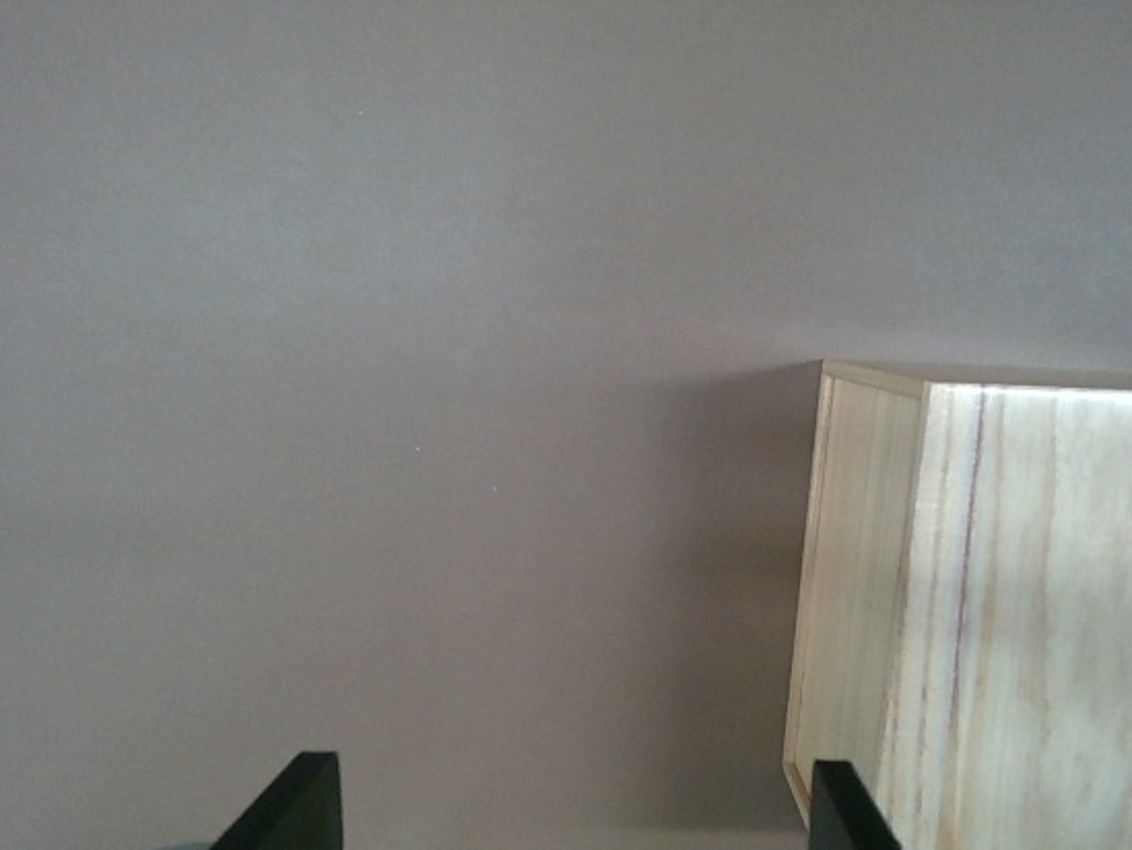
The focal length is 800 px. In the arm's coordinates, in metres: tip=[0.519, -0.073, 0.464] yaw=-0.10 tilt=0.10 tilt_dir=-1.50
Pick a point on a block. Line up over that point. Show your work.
Block: at (1040, 628)
Going straight down, the gripper lands at: (603, 471)
Offset right in the image ≈ 0.240 m
Offset up in the image ≈ -0.061 m
Image right, in the arm's axes = (cos(yaw), sin(yaw)) = (cos(-0.10), sin(-0.10)) = (0.995, -0.100)
Image up, in the arm's axes = (-sin(yaw), cos(yaw)) = (0.100, 0.995)
Move = offset right × image right + offset up × image up = 0.240 × (0.995, -0.100) + (-0.061) × (0.100, 0.995) = (0.233, -0.085) m
Goal = tip + move = (0.519, -0.073) + (0.233, -0.085) = (0.752, -0.158) m
Distance to move = √(0.233² + (-0.085)²) = 0.248 m
Already lined up (within 0.02 m)? 0.248 ≥ 0.02, so no
